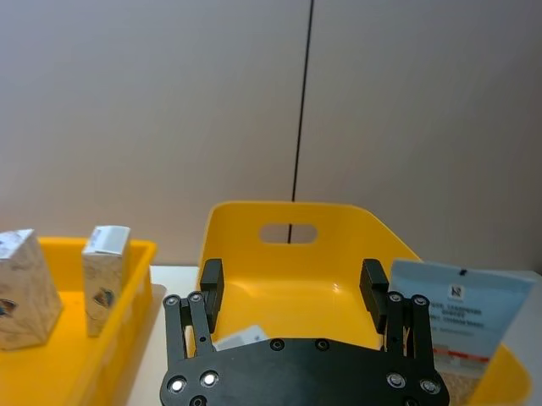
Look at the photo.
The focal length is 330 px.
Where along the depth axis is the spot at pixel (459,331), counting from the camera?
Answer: I'd say 0.190 m.
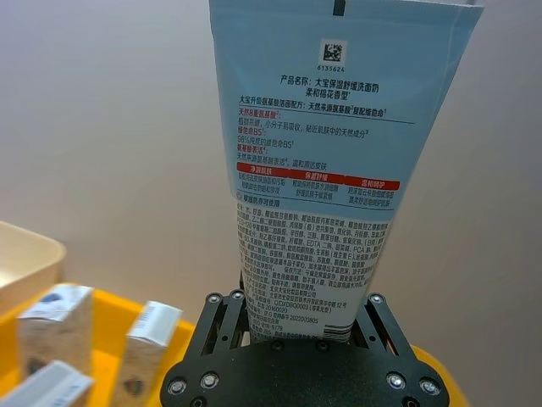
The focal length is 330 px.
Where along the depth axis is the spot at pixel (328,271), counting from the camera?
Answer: I'd say 0.108 m.
